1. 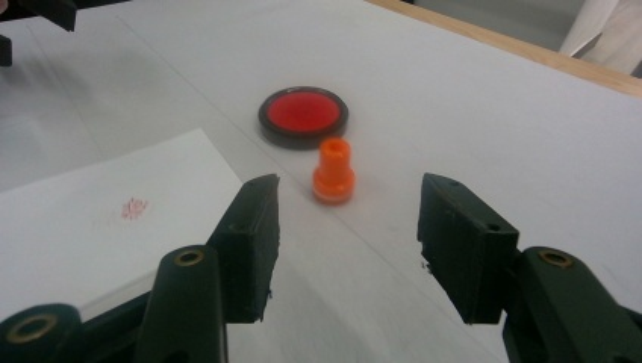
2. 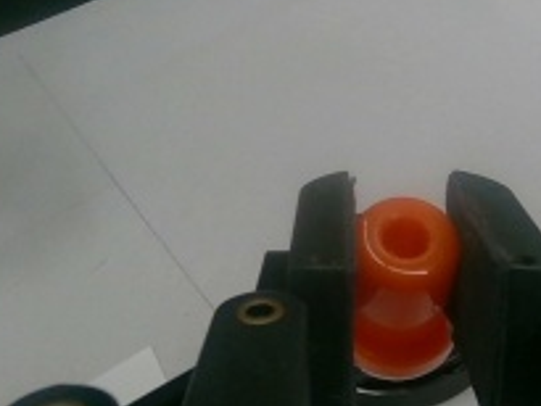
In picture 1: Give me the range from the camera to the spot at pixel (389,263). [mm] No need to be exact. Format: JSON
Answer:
{"answer_mm": 172}
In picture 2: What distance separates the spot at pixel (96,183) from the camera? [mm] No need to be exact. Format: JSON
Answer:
{"answer_mm": 274}
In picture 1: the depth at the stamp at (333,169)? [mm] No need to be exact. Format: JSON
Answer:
{"answer_mm": 185}
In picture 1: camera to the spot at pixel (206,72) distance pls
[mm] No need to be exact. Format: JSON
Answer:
{"answer_mm": 321}
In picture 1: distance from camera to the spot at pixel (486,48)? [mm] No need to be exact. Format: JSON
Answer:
{"answer_mm": 360}
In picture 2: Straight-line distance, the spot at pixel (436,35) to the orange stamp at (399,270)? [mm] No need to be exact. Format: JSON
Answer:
{"answer_mm": 251}
